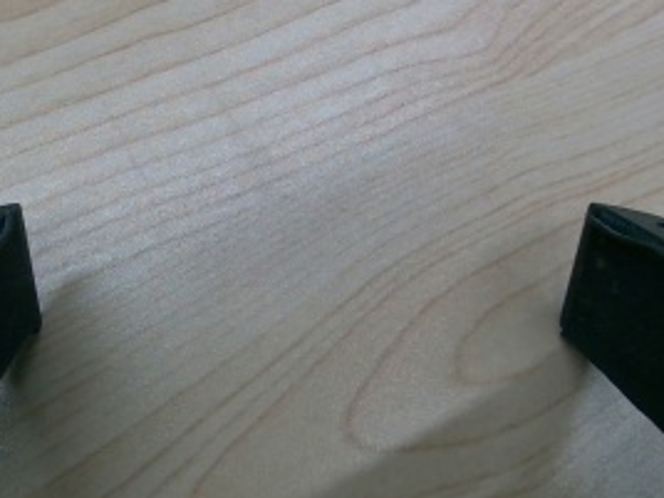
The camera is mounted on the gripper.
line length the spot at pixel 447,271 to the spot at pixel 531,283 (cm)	1.6
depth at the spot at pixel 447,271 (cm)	10.3
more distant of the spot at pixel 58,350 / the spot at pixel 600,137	spot at pixel 600,137
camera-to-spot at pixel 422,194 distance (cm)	10.9
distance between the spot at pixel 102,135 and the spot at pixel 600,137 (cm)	10.3
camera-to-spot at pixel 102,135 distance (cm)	10.4
